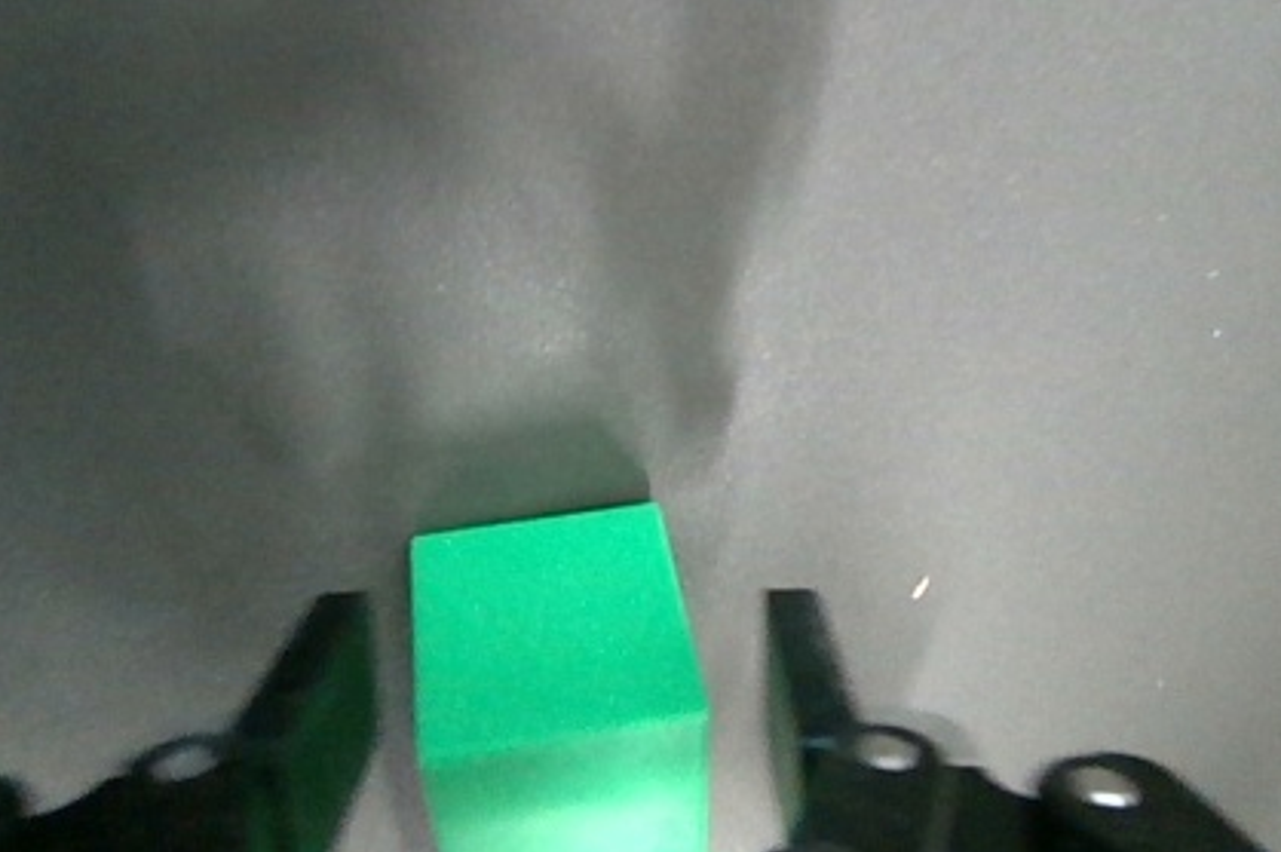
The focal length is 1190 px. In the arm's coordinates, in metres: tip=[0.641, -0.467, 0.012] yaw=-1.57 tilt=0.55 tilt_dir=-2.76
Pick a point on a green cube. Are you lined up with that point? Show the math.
Green cube: pixel (547, 688)
Going straight down, the gripper lands at: (569, 704)
Gap right in the picture ≈ -0.004 m
Gap up in the picture ≈ 0.023 m
Picture right, in the arm's axes = (cos(yaw), sin(yaw)) = (cos(-1.57), sin(-1.57)) = (0.001, -1.000)
Picture up, in the arm's axes = (-sin(yaw), cos(yaw)) = (1.000, 0.001)
Move = gap right × picture right + gap up × picture up = -0.004 × (0.001, -1.000) + 0.023 × (1.000, 0.001) = (0.023, 0.004) m
Goal = tip + move = (0.641, -0.467) + (0.023, 0.004) = (0.664, -0.463) m
Length of the move = √(0.023² + 0.004²) = 0.023 m
Lined up (within 0.02 m)? 0.023 ≥ 0.02, so no
